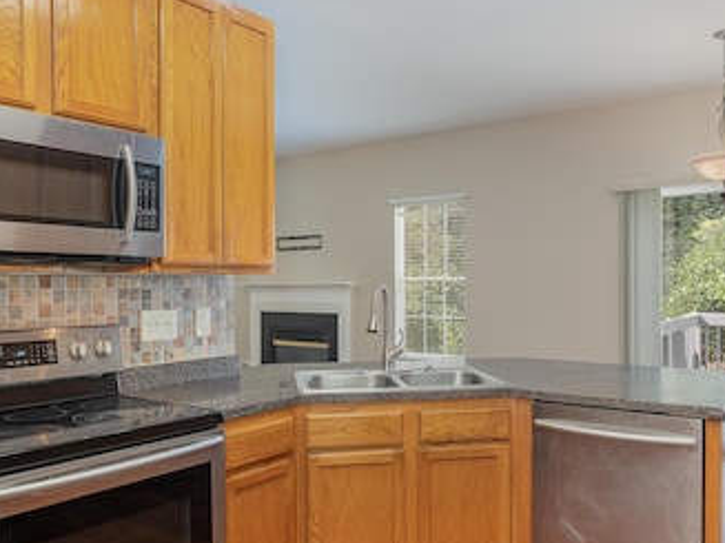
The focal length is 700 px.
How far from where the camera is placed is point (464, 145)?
240 inches

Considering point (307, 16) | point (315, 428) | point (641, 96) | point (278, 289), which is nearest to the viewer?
point (315, 428)

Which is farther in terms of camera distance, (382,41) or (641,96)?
(641,96)

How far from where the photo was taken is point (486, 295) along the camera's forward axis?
19.5 feet

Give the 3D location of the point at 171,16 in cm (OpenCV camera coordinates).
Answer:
(-65, -87, 244)

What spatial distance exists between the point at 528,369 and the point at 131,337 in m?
1.69

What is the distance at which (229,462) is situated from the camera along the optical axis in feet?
7.24

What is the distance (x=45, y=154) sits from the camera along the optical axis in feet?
6.70

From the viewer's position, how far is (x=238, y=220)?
106 inches

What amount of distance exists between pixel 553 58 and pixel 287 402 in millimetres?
2868

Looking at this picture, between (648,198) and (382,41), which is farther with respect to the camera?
(648,198)

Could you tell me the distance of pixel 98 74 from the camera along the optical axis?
223 centimetres

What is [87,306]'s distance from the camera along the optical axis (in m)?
2.51

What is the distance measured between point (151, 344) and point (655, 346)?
375 cm

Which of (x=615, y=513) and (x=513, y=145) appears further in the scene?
(x=513, y=145)

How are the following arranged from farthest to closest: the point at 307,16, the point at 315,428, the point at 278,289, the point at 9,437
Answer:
the point at 278,289 > the point at 307,16 > the point at 315,428 > the point at 9,437

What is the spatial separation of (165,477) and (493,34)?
295 cm

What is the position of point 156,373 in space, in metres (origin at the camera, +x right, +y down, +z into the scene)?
(-0.78, 0.39, 2.68)

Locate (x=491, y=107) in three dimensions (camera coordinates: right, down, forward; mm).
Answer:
(997, -1260, 5411)

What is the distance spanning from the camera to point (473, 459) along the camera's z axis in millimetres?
2586

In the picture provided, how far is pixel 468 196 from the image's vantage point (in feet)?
19.9

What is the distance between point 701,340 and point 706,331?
8 centimetres

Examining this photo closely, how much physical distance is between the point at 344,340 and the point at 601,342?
8.24 feet
